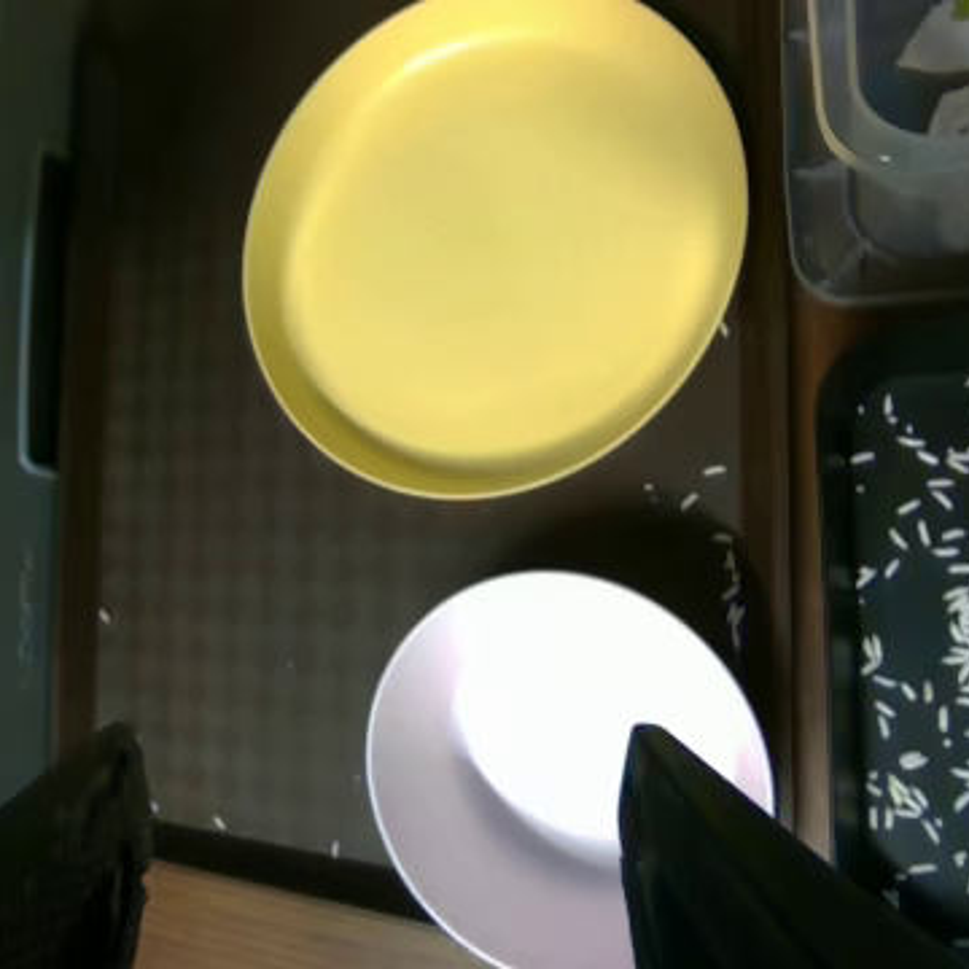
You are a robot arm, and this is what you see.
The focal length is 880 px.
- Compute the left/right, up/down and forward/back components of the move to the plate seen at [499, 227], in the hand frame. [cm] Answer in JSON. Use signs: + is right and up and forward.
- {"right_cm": 4.4, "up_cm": 2.2, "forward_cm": 26.1}
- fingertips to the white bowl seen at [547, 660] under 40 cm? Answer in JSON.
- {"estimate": true}
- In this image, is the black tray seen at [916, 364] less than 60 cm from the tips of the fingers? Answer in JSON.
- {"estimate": true}
